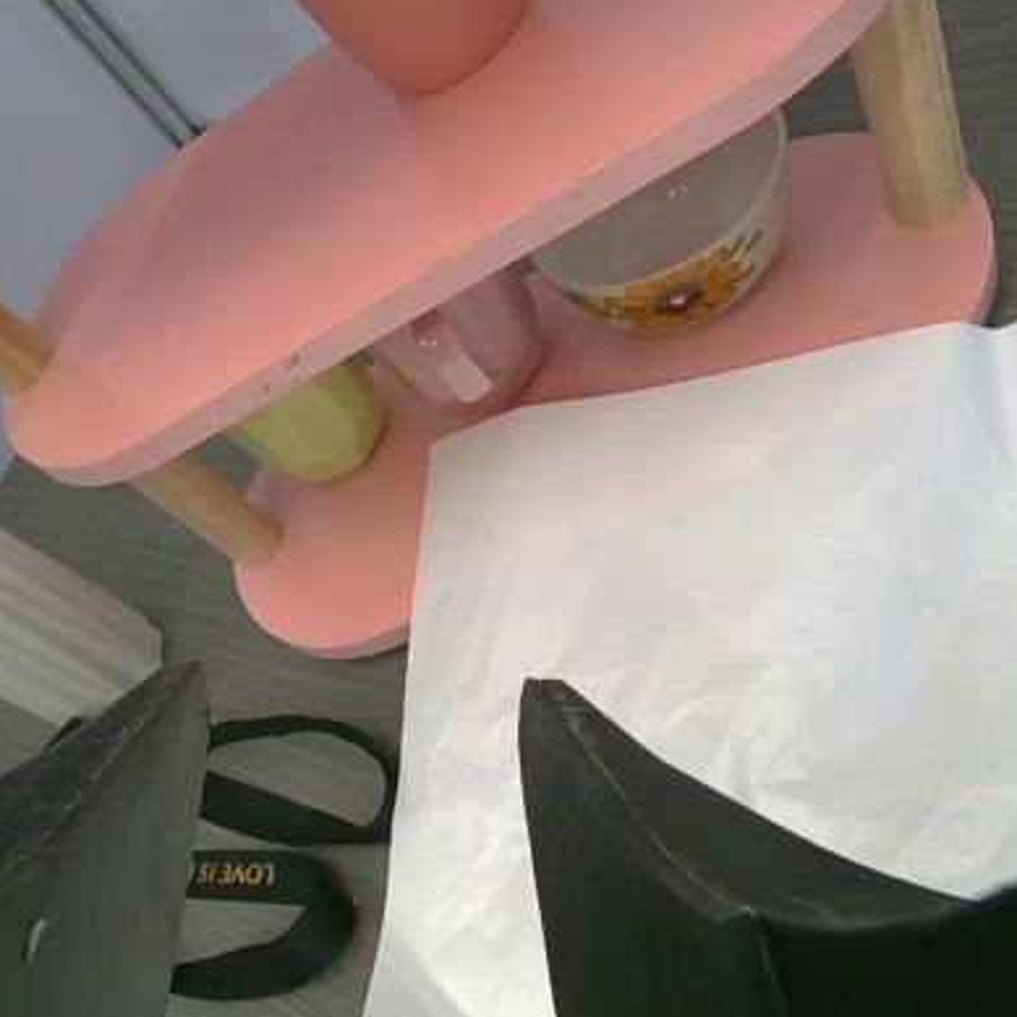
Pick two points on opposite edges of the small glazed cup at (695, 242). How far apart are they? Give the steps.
Real size ≈ 8.9 cm
Endpoints: (584, 307), (785, 190)
Size in pixels = √((785 - 584)² + (307 - 190)²) = 233 px
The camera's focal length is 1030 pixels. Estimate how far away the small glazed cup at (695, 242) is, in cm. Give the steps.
Distance = focal length × real size / size in pixels = 1030 × 8.9 / 233 = 39.3 cm
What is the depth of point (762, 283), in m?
0.45
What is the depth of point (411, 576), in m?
0.50
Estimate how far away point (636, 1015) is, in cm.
8.2
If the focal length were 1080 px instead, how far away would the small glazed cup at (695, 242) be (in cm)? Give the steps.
Distance = focal length × real size / size in pixels = 1080 × 8.9 / 233 = 41.3 cm
